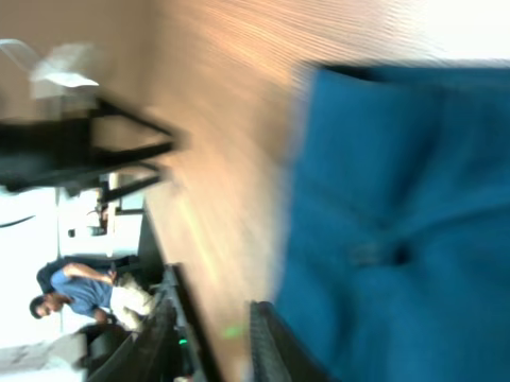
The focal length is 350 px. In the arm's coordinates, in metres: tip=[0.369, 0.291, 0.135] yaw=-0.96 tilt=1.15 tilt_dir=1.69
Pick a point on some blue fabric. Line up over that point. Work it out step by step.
Blue fabric: at (418, 300)
Going straight down, the gripper lands at: (491, 269)
Error right in the image ~ -0.039 m
Error up in the image ~ -0.025 m
Image right, in the arm's axes = (cos(yaw), sin(yaw)) = (cos(-0.96), sin(-0.96)) = (0.574, -0.819)
Image up, in the arm's axes = (-sin(yaw), cos(yaw)) = (0.819, 0.574)
Move = error right * image right + error up * image up = -0.039 * (0.574, -0.819) + (-0.025) * (0.819, 0.574) = (-0.043, 0.018) m
New position = tip + move = (0.369, 0.291) + (-0.043, 0.018) = (0.326, 0.309) m
Distance to move = sqrt((-0.043)**2 + 0.018**2) = 0.047 m
Lined up before the move (within 0.02 m)? 0.047 >= 0.02, so no
